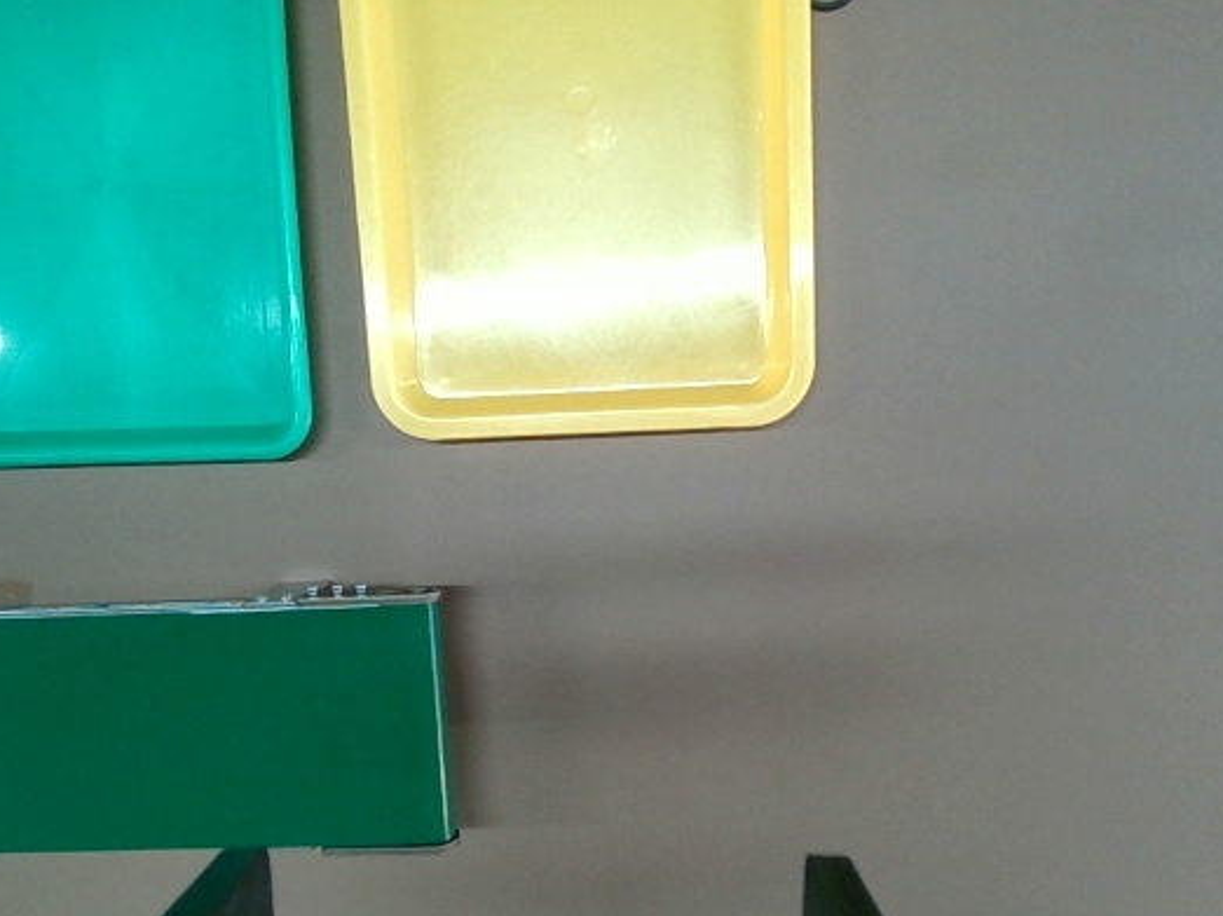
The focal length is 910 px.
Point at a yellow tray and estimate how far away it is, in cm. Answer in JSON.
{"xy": [586, 151], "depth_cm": 54.2}
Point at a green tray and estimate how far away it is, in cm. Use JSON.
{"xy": [80, 144], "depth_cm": 55.2}
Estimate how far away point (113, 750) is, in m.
0.544
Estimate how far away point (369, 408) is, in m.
0.573
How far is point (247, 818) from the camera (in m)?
0.547
